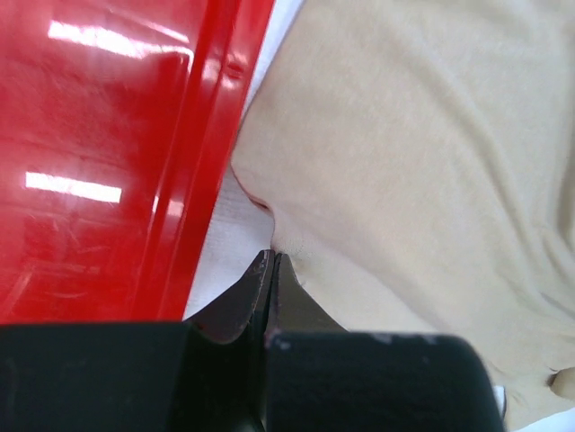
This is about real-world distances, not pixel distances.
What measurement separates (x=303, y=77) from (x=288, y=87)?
11mm

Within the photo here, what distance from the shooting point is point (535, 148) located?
0.992 ft

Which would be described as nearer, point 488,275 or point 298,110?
point 298,110

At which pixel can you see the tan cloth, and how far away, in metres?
(413,162), 0.275 metres

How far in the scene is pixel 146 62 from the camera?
19.4 cm

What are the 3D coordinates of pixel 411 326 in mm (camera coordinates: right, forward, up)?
(115, 323, -97)

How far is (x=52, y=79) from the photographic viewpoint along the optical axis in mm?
184

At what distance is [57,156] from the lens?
0.646 feet

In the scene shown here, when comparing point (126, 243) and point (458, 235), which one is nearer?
point (126, 243)

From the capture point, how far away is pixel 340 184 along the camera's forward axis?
25.6 centimetres

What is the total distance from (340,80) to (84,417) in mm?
234

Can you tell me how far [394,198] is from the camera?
0.913 ft

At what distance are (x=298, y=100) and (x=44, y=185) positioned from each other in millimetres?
160

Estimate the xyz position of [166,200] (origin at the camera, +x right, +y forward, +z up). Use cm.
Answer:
(-7.5, 22.3, 1.3)

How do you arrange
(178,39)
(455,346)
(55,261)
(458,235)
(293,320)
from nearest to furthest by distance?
1. (455,346)
2. (293,320)
3. (178,39)
4. (55,261)
5. (458,235)

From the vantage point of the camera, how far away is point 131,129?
0.20m

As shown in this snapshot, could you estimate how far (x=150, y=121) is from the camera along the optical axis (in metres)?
0.20

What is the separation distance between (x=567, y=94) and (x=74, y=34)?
0.36 metres
